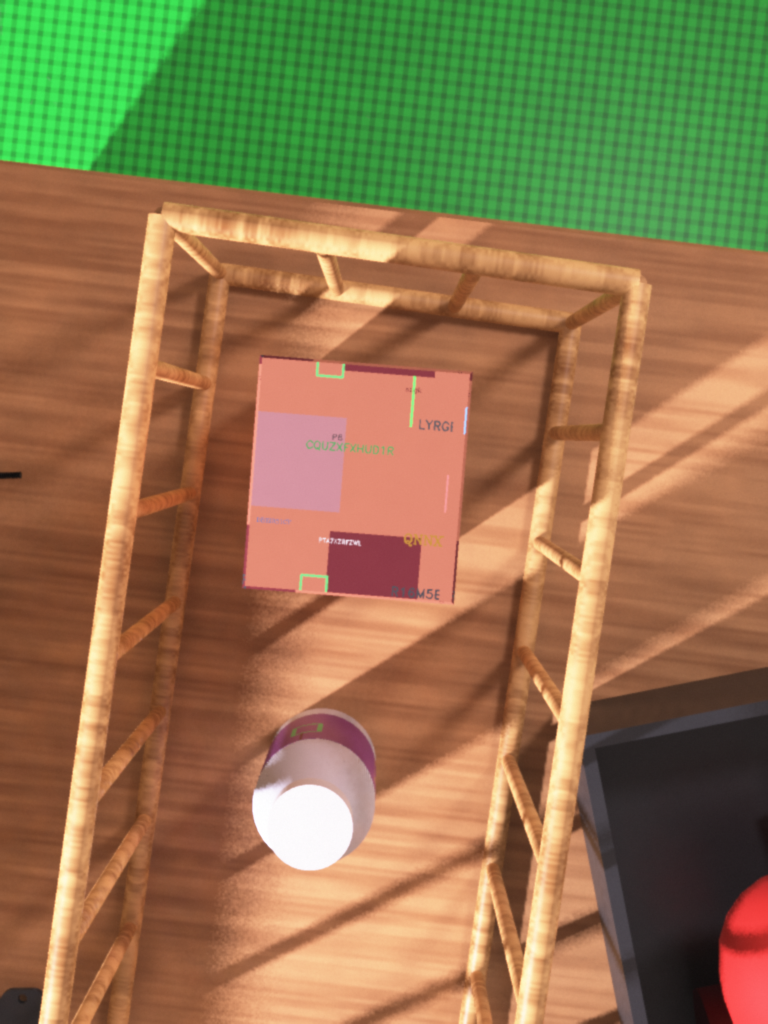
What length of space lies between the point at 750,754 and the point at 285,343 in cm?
25.9

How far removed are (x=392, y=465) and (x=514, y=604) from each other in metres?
0.239

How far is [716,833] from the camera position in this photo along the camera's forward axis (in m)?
0.762

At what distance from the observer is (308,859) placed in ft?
2.088

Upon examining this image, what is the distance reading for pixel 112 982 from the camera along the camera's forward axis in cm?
76.2

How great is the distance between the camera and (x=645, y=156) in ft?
5.208

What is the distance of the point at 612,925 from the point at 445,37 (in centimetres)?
105.0

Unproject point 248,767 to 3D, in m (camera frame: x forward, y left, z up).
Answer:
(0.764, 0.057, -0.107)

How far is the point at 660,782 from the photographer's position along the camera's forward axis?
76.1 centimetres

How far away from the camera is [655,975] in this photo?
2.509 ft

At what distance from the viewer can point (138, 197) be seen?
0.754 m

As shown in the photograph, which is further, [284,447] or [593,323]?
[593,323]

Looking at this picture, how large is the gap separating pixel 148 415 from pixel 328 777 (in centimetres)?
16.8

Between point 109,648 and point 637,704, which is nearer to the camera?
point 109,648

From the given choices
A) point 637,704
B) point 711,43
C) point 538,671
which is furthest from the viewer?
point 711,43

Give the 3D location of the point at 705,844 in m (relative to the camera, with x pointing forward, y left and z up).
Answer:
(0.763, -0.135, -0.139)

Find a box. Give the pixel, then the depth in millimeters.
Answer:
(357,479), 534 millimeters

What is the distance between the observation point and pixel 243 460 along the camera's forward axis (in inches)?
29.87
